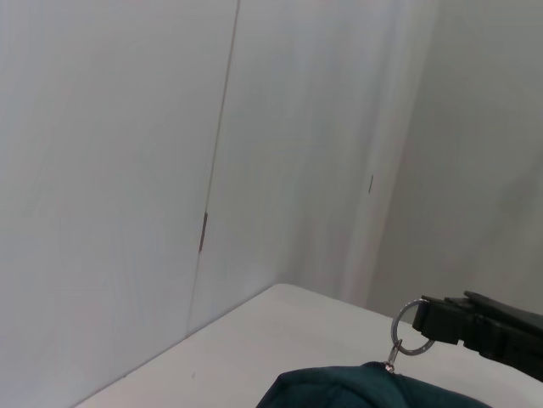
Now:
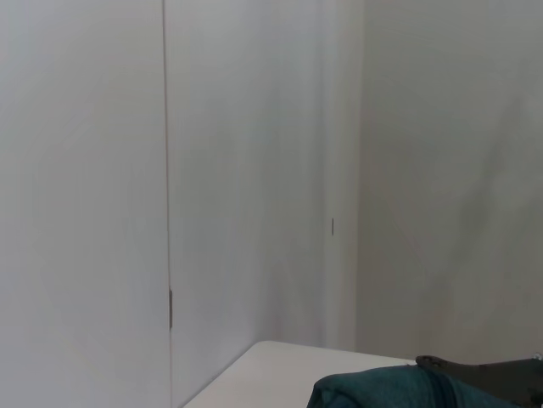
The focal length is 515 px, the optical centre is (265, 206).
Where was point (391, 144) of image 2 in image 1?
[447, 111]
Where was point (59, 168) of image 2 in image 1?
[119, 55]
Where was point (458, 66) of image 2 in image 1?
[537, 40]
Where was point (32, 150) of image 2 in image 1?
[94, 27]
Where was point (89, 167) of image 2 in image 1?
[149, 62]
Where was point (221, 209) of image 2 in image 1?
[269, 140]
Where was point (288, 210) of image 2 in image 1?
[332, 157]
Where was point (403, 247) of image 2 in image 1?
[435, 220]
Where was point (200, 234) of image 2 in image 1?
[245, 161]
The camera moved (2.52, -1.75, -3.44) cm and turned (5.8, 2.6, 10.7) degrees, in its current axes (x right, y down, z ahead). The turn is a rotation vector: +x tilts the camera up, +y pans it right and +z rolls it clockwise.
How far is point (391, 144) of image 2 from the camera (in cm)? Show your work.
Match in image 1: (447, 111)
Lens distortion: small
Corrected for the turn = (447, 111) rotated by (-5.8, -2.6, -10.7) degrees = (403, 136)
Shift in x = 403 - 391 = 12 px
Pixels from centre = 403 - 265 = 138 px
Depth = (focal length * move right - pixels from centre * move ahead) / shift = (515 * 2.52 - 138 * (-3.44)) / 12 = (1297.8 - (-474.72)) / 12 = 1772.52 / 12 = 147.7 cm
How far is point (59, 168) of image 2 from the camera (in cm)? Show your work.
Match in image 1: (119, 55)
Lens distortion: small
Corrected for the turn = (119, 55) rotated by (-5.8, -2.6, -10.7) degrees = (76, 139)
Shift in y = 139 - 168 = -29 px
Pixels from centre = 139 - 206 = -67 px
Depth = (focal length * move down - pixels from centre * move ahead) / shift = (515 * (-1.75) - (-67) * (-3.44)) / (-29) = (-901.25 - 230.48) / (-29) = -1131.73 / (-29) = 39.0 cm
